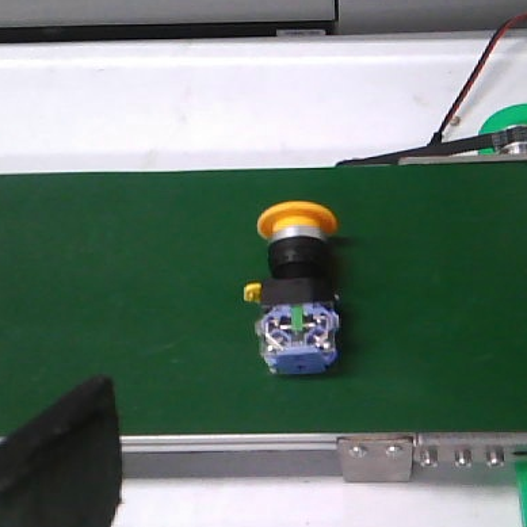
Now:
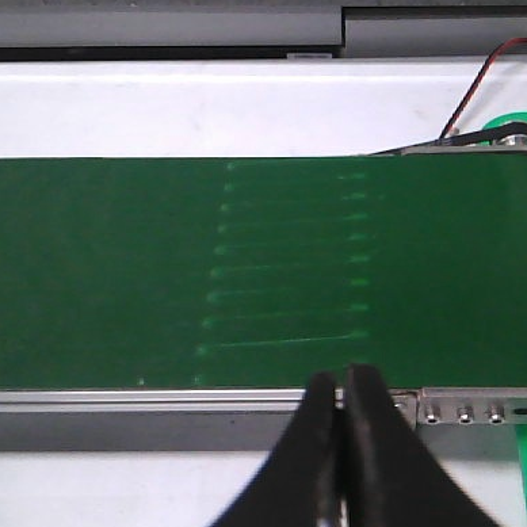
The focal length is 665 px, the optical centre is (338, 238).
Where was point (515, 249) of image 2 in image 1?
[517, 274]
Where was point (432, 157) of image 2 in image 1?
[431, 168]
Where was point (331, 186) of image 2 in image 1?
[322, 201]
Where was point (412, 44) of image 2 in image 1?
[411, 19]
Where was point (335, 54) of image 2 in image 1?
[328, 31]
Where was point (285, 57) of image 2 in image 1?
[274, 35]
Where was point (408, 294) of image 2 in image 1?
[404, 326]
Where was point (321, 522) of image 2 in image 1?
on the gripper
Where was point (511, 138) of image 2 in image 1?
[515, 146]
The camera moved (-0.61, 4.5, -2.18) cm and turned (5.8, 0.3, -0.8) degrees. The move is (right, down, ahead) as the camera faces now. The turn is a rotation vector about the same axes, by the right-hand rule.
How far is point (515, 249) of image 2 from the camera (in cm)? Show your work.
Match in image 1: (517, 274)
Lens distortion: small
With the camera's turn undone = (517, 274) rotated by (-5.8, -0.3, 0.8) degrees = (514, 345)
Disparity in y = 345 - 249 = 96 px
Pixels from centre = 345 - 238 = 107 px
Depth = (focal length * move down - pixels from centre * move ahead) / disparity = (665 * 4.5 - 107 * (-2.18)) / 96 = (2992.5 - (-233.26)) / 96 = 3225.76 / 96 = 33.6 cm
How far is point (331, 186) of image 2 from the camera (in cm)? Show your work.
Match in image 1: (322, 201)
Lens distortion: small
With the camera's turn undone = (322, 201) rotated by (-5.8, -0.3, 0.8) degrees = (319, 268)
Disparity in y = 268 - 186 = 82 px
Pixels from centre = 268 - 238 = 30 px
Depth = (focal length * move down - pixels from centre * move ahead) / disparity = (665 * 4.5 - 30 * (-2.18)) / 82 = (2992.5 - (-65.4)) / 82 = 3057.9 / 82 = 37.3 cm
